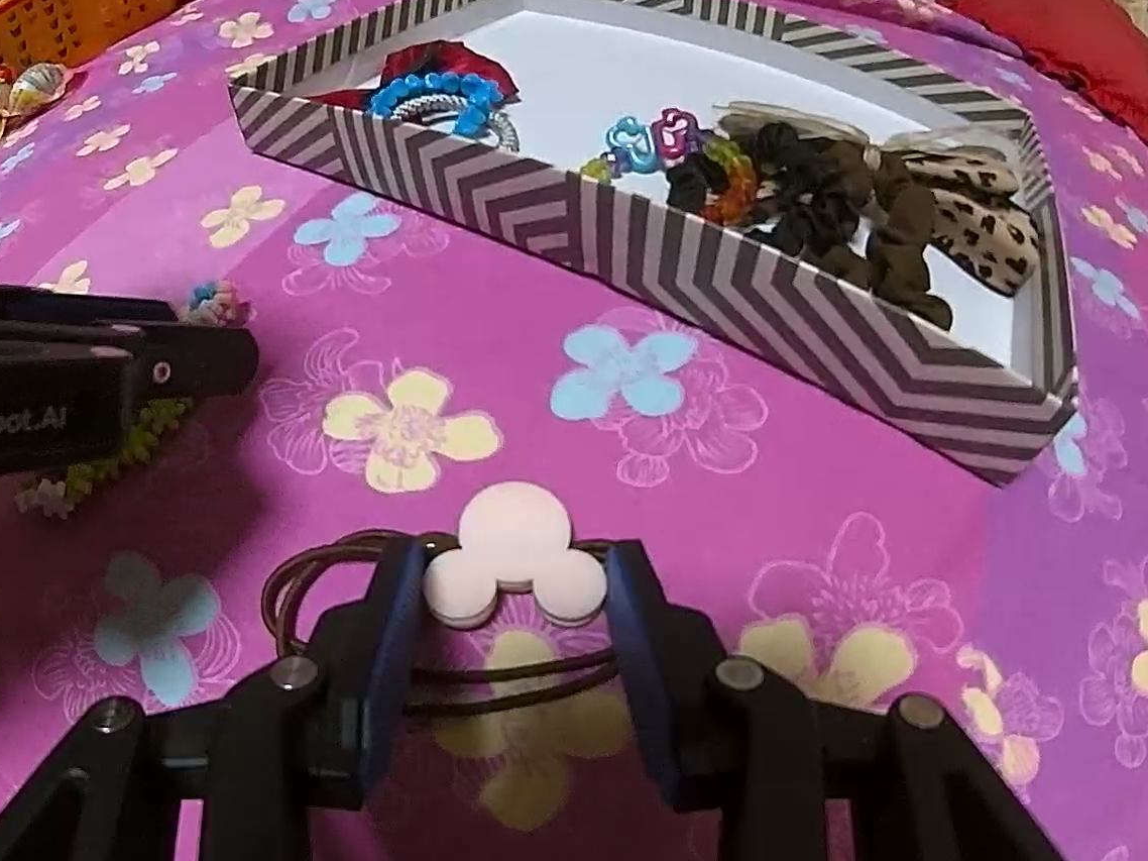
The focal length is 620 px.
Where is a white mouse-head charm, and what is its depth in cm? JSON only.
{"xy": [514, 533], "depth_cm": 12.6}
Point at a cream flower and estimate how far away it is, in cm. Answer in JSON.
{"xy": [403, 428], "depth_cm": 15.5}
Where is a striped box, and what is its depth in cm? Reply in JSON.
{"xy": [856, 346], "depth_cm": 13.4}
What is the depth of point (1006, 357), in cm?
15.4
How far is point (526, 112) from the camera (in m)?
0.256
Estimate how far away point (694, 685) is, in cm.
7.5
